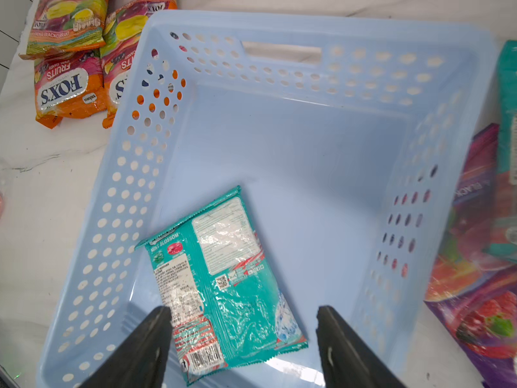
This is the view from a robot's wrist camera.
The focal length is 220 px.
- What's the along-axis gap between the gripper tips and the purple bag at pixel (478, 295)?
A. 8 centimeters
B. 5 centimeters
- B
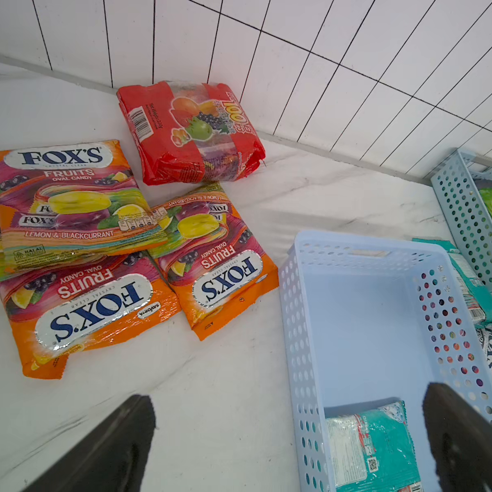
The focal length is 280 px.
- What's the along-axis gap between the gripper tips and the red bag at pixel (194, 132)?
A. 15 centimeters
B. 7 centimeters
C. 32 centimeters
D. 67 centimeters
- C
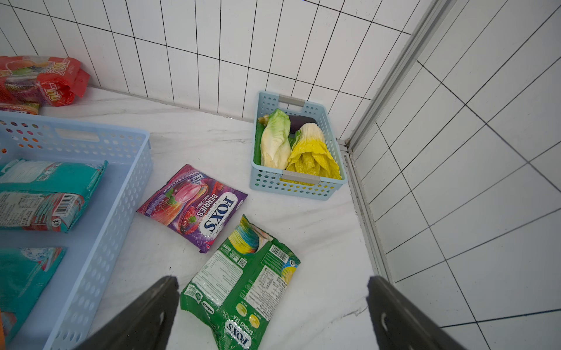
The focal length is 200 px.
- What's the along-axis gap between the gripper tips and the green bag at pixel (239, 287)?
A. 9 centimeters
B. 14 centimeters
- B
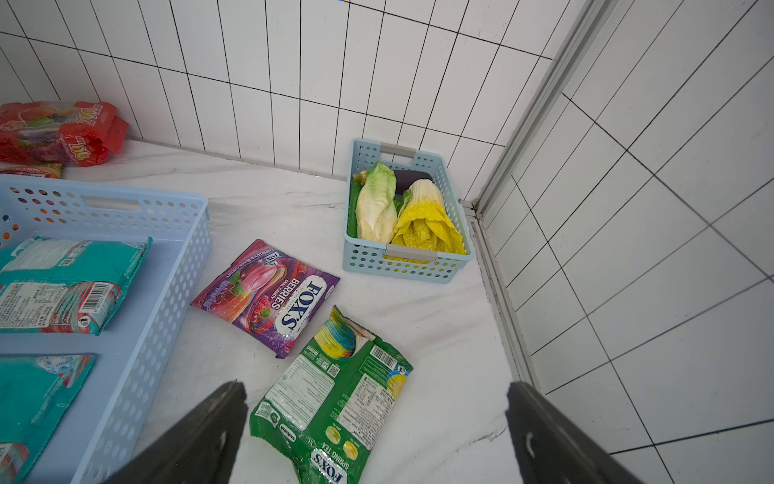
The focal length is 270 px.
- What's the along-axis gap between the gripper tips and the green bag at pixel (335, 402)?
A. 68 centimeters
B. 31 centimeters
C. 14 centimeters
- C
